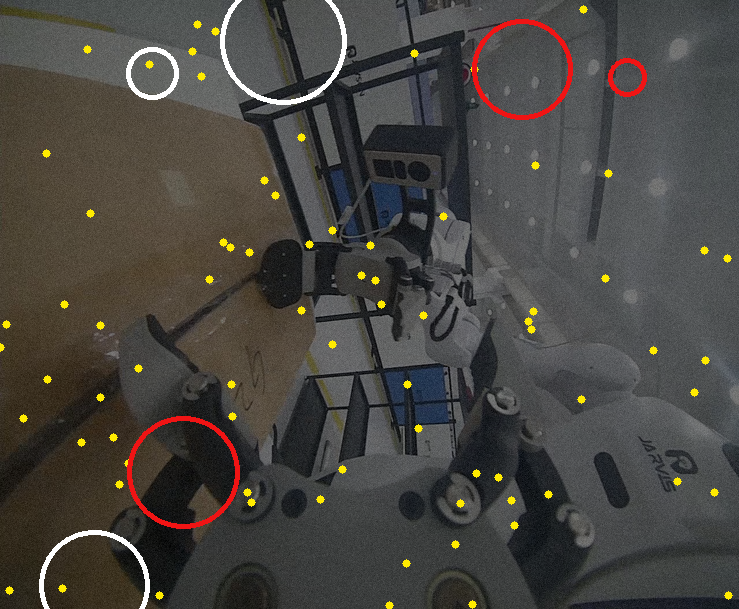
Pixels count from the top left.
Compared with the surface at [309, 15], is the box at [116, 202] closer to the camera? Yes
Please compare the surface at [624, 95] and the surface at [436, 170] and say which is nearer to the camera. The surface at [436, 170] is the nearer one.
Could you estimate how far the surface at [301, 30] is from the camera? Roughly 2.18 m from the viewpoint.
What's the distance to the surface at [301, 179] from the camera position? Maybe 2.54 m.
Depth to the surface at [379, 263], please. I'd estimate 0.23 m.
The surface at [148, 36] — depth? The camera is 1.01 m from the surface at [148, 36].
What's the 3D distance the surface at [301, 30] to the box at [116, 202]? That's roughly 3.10 m.
